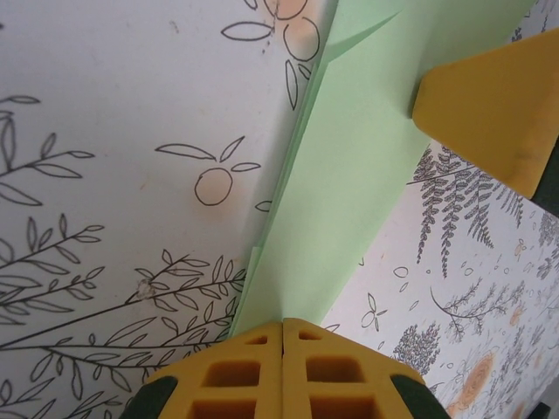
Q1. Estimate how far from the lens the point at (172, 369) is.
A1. 6.7 cm

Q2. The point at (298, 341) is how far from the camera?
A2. 7.7 cm

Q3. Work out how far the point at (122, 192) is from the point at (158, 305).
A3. 2.5 cm

